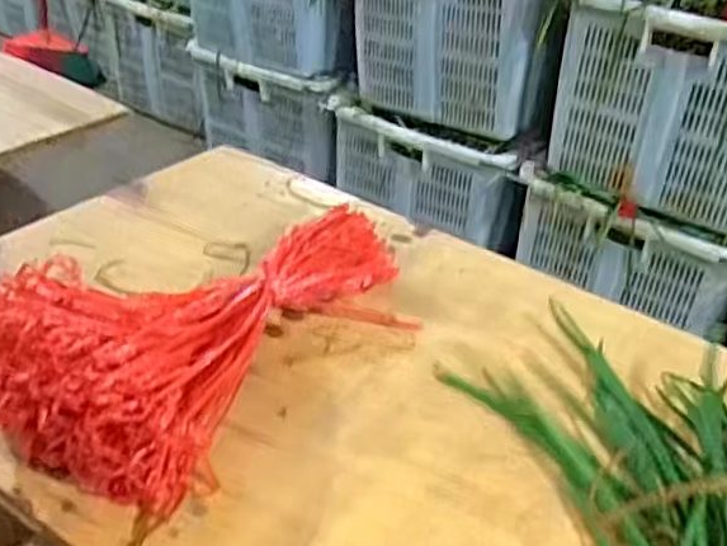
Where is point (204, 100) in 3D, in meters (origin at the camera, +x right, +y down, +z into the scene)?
(-0.466, -0.506, 2.315)

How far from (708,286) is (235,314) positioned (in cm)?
116.1

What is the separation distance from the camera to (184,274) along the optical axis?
698 millimetres

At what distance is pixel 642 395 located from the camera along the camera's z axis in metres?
0.604

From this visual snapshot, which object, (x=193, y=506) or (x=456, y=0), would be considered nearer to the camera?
(x=193, y=506)

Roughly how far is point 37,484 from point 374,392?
0.230 metres

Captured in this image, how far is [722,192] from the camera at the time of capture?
138.4cm

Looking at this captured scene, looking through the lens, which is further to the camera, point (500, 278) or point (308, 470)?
point (500, 278)

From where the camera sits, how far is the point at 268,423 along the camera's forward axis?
1.768 ft

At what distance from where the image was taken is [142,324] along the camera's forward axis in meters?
0.507

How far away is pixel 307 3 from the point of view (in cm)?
186.0

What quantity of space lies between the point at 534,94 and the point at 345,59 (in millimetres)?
563

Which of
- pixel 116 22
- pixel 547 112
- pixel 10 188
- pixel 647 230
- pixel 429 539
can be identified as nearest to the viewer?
pixel 429 539

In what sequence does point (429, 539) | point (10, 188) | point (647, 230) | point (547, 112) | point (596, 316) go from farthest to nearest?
point (10, 188) → point (547, 112) → point (647, 230) → point (596, 316) → point (429, 539)

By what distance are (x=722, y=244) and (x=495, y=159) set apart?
0.504 metres

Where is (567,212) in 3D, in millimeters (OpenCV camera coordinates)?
(400, -118, 1514)

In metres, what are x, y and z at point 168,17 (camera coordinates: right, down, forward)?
(-0.612, -0.802, 2.469)

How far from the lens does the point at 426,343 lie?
24.82 inches

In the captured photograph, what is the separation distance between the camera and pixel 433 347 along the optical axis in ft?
2.054

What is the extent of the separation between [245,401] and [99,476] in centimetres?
11.2

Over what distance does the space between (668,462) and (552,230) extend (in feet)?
3.602

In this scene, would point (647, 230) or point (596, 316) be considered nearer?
point (596, 316)

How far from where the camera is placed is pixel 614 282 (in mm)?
1538
